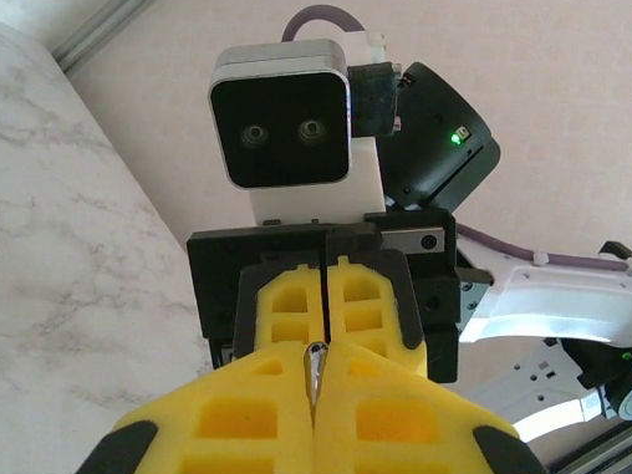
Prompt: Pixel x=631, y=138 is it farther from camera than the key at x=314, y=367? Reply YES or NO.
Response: YES

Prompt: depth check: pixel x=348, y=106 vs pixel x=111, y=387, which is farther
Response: pixel x=111, y=387

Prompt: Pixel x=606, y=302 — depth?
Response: 0.354 meters

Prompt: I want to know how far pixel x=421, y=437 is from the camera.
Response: 0.072 meters

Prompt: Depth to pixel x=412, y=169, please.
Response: 0.239 meters

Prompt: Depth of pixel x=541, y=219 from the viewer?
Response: 0.743 meters

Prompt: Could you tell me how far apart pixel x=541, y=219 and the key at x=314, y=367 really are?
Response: 0.746 meters

